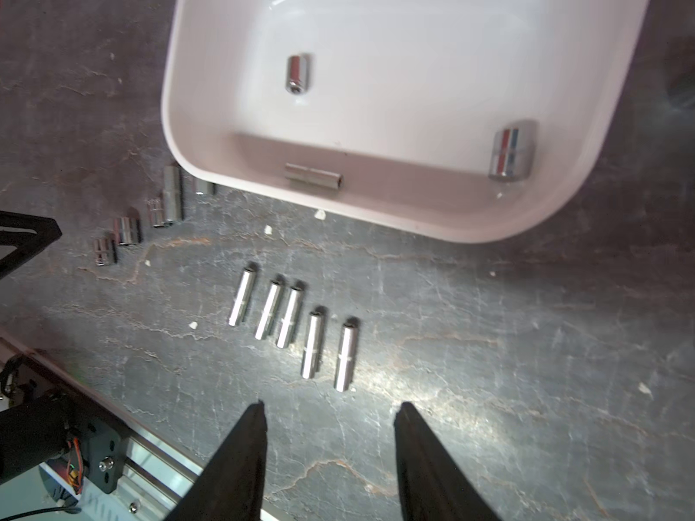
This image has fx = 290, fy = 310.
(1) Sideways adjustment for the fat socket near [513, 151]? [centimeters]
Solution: Right by 10.8cm
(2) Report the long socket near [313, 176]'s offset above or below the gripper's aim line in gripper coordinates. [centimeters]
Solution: Up by 3.8cm
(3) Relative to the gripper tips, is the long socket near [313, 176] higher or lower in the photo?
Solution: Higher
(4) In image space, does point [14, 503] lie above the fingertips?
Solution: No
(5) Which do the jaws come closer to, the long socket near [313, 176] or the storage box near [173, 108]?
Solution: The long socket
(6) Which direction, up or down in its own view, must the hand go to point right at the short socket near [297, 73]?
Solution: Up
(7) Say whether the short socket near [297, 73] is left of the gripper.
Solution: Yes
